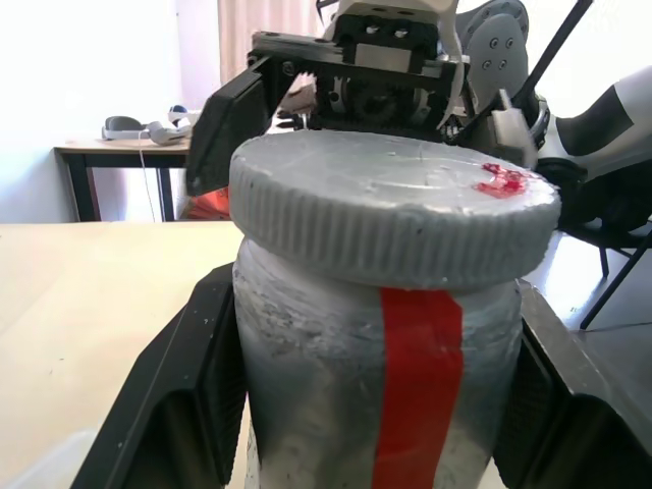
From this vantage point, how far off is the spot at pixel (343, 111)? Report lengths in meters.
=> Around 0.165 m
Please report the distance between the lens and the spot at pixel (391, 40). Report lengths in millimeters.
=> Around 142 mm
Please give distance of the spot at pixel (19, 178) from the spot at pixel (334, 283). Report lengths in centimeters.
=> Around 107.9 cm
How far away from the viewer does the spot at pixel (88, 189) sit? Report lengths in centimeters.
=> Around 107.7 cm
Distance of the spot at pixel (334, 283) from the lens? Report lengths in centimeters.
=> Around 5.7 cm
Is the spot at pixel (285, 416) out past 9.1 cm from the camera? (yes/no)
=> No
